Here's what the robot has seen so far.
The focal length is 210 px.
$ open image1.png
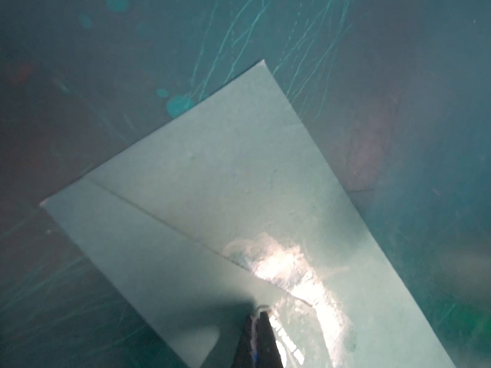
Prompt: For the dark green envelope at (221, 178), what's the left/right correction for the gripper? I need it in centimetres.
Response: left 1.7

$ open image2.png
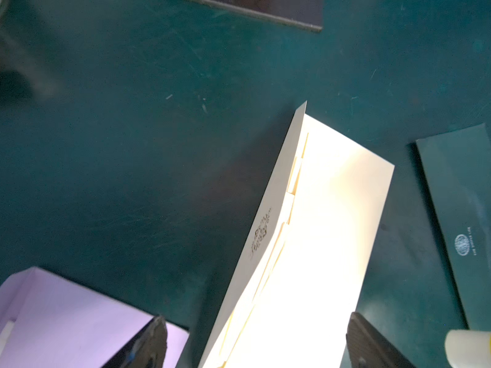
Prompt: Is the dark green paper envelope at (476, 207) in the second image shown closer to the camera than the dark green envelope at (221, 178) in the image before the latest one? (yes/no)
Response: No

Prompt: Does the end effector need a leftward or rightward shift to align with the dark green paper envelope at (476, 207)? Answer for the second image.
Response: right

